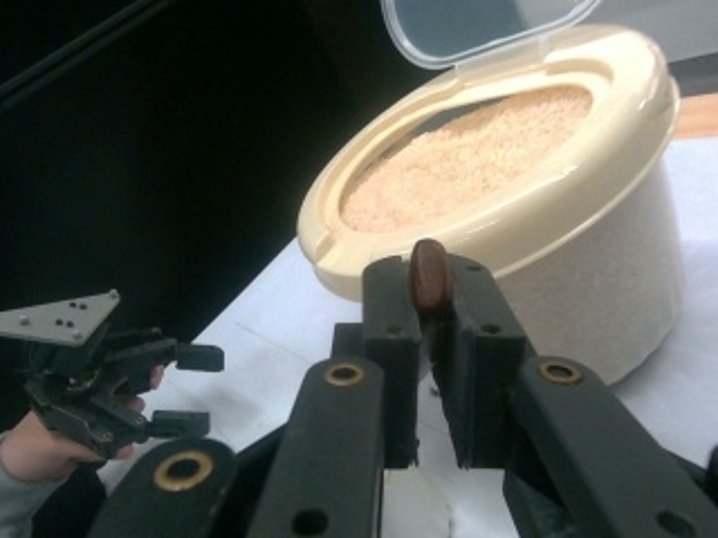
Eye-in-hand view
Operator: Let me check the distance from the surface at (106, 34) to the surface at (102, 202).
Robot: 367 millimetres
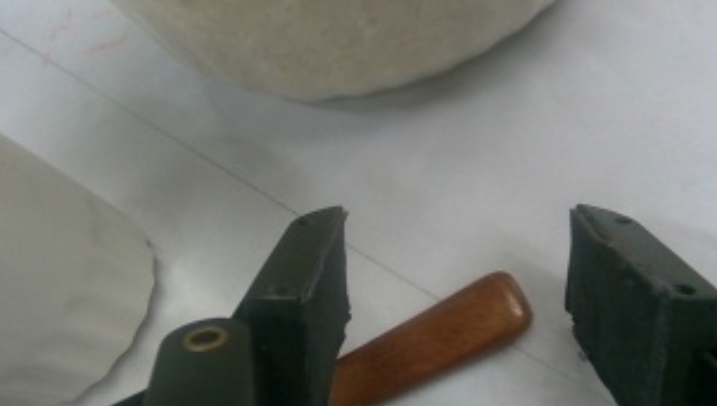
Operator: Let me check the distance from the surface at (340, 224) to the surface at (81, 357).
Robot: 85 millimetres
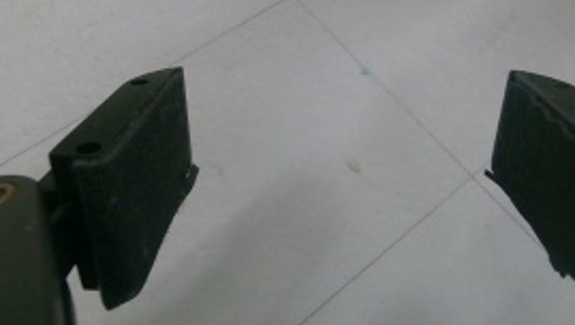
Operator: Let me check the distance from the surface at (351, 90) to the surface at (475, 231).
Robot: 60 millimetres
